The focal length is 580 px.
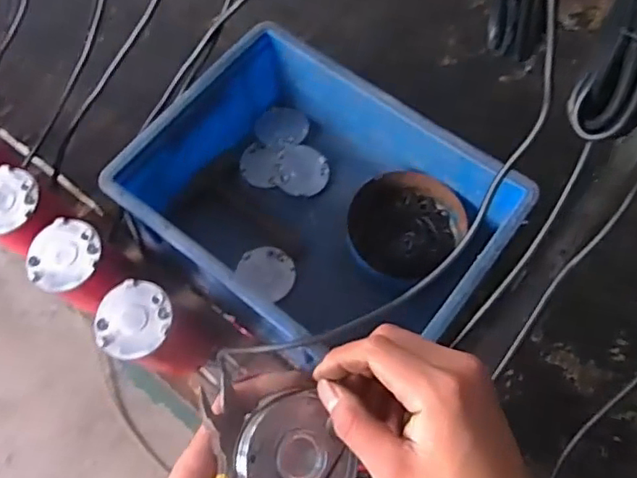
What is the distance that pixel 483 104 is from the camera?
873mm

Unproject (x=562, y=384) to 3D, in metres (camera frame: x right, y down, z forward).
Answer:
(0.295, 0.176, 0.700)

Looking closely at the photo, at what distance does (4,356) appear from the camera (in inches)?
61.70

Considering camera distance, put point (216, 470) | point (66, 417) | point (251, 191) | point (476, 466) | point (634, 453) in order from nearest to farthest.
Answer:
1. point (476, 466)
2. point (216, 470)
3. point (634, 453)
4. point (251, 191)
5. point (66, 417)

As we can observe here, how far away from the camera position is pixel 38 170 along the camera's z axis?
0.804 meters

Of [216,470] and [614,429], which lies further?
[614,429]

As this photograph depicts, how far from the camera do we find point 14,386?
154.0 cm

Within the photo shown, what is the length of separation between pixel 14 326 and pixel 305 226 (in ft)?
3.859

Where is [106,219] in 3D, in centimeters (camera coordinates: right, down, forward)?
(-29.4, -2.7, 80.0)

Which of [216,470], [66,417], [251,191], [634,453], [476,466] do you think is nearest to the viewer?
[476,466]

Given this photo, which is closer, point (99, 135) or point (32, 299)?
point (99, 135)

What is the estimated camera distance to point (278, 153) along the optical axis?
803 mm

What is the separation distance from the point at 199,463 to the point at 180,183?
0.505 meters

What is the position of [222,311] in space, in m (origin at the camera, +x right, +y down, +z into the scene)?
(-0.125, 0.094, 0.755)

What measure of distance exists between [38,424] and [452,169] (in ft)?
4.356

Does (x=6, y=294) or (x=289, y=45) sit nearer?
(x=289, y=45)

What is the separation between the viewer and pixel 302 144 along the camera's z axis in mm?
813

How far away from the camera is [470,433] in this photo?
290 millimetres

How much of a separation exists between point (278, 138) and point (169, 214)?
0.188 metres

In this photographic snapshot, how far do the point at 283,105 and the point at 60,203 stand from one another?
338 mm

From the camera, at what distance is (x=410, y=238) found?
0.750m

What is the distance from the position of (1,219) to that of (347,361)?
18.51 inches

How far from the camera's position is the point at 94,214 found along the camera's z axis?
2.656 feet
